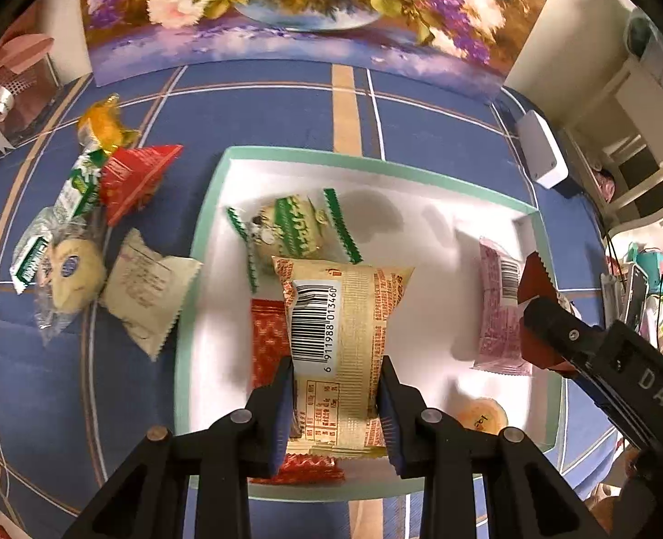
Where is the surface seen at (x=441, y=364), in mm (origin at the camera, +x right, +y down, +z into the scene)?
(81, 68, 184)

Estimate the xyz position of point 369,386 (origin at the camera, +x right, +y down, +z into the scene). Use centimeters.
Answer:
(1.4, 4.4, 9.8)

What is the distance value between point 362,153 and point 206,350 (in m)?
0.204

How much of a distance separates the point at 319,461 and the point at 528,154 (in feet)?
1.360

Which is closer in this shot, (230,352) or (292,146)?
(230,352)

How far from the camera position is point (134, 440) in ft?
0.437

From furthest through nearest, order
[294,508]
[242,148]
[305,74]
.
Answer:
[305,74] → [242,148] → [294,508]

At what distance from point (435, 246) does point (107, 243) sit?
10.66 inches

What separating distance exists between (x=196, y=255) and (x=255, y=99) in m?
0.188

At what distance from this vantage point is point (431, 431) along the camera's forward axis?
66mm

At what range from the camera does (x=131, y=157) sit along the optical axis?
0.502 feet

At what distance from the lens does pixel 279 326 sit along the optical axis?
0.168 m

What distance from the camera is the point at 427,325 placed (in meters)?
0.192

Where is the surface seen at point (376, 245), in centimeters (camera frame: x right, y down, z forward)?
(3.3, -1.8, 20.6)

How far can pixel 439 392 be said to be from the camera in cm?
17.7

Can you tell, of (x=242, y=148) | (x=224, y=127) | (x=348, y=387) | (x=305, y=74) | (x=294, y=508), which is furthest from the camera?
(x=305, y=74)

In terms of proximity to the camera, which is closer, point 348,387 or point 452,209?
point 348,387

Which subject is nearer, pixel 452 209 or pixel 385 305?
pixel 385 305

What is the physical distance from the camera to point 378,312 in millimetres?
103

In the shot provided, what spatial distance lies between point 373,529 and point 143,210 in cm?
30.7

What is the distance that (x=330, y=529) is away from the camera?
0.439ft

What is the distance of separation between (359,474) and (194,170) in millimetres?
266

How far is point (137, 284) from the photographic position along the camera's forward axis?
0.142m
